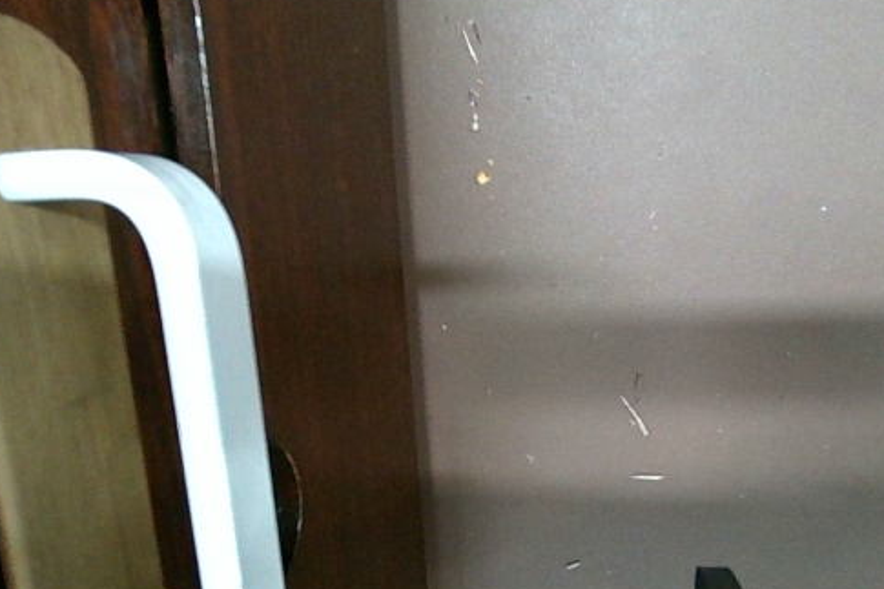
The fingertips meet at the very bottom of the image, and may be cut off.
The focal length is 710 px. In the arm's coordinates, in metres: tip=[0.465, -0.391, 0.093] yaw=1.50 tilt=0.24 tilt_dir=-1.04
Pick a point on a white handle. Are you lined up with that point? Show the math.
White handle: pixel (201, 420)
Where the gripper would land: (554, 433)
Error right in the image: about -0.025 m
Error up in the image: about 0.060 m
Image right, in the arm's axes = (cos(yaw), sin(yaw)) = (cos(1.50), sin(1.50)) = (0.071, 0.997)
Image up, in the arm's axes = (-sin(yaw), cos(yaw)) = (-0.997, 0.071)
Move = error right * image right + error up * image up = -0.025 * (0.071, 0.997) + 0.060 * (-0.997, 0.071) = (-0.062, -0.021) m
New position = tip + move = (0.465, -0.391) + (-0.062, -0.021) = (0.403, -0.412) m
Distance to move = sqrt((-0.062)^2 + (-0.021)^2) = 0.065 m
Lined up (within 0.02 m)? 0.065 >= 0.02, so no
